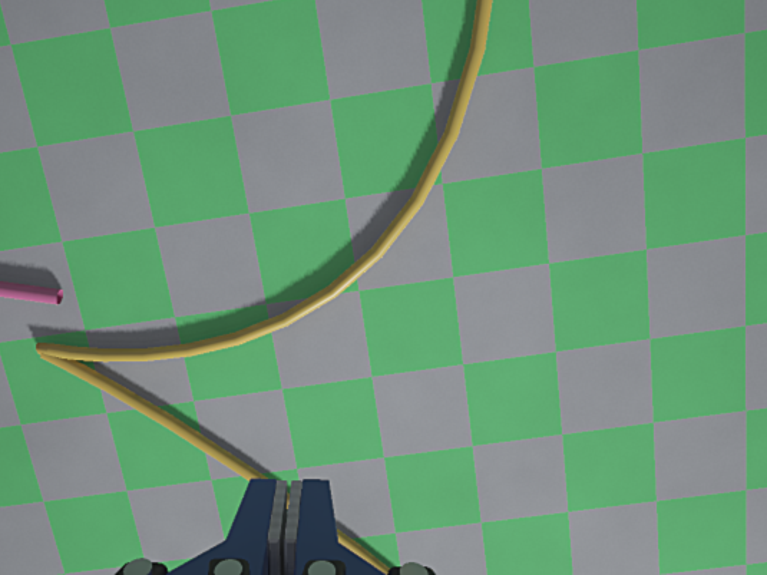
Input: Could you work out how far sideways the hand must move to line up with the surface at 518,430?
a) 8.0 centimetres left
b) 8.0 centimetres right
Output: b) 8.0 centimetres right
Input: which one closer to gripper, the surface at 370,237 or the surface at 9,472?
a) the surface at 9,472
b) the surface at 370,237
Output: b) the surface at 370,237
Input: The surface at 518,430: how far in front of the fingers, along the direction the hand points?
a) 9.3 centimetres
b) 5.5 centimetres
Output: a) 9.3 centimetres
